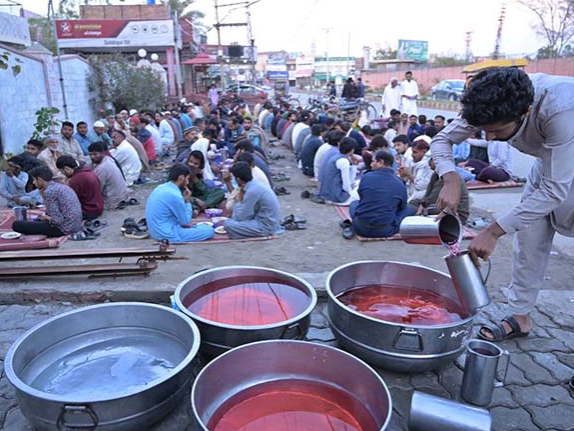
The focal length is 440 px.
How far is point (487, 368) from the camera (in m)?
2.281
